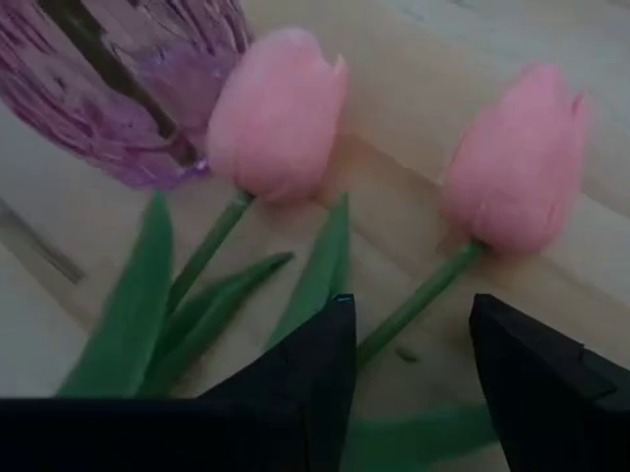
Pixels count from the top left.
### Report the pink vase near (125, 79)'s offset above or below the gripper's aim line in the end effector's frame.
5.6cm up.

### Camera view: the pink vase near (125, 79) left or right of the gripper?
Left.

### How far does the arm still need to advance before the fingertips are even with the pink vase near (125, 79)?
1.3cm.

